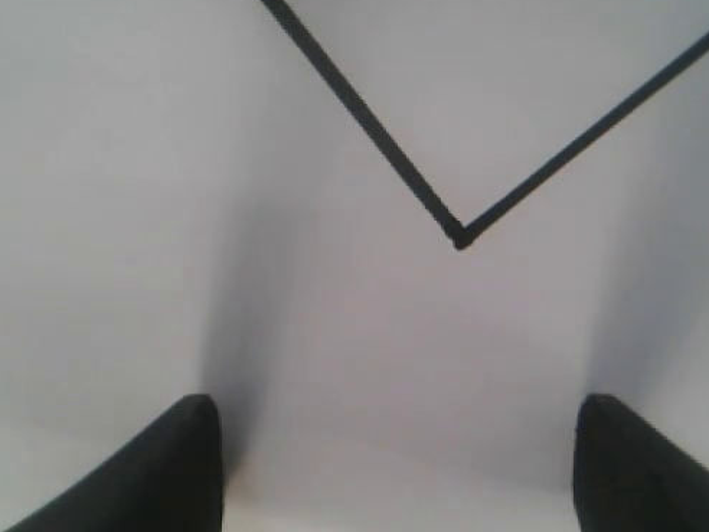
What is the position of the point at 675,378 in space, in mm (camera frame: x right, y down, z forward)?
(57, 20, 126)

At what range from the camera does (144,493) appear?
0.293 ft

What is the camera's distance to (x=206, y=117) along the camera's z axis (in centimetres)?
12.9

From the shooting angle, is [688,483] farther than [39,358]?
No

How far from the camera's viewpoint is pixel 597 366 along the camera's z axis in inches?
4.99

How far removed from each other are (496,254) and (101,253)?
72 millimetres

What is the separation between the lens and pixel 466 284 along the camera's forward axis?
12.7 centimetres

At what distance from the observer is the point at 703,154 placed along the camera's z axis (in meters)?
0.121

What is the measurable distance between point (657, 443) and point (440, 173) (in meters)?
0.057

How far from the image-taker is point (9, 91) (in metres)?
0.131

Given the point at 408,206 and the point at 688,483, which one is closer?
the point at 688,483

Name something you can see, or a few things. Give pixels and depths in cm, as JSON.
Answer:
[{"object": "drawn square", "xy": [507, 61], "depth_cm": 12.3}]

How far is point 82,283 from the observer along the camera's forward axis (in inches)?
5.27

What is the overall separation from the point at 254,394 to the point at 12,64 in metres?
0.073

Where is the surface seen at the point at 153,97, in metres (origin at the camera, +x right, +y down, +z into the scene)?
(-0.036, -0.030, 0.129)

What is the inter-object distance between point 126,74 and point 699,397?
0.386ft

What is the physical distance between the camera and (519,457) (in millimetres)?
130
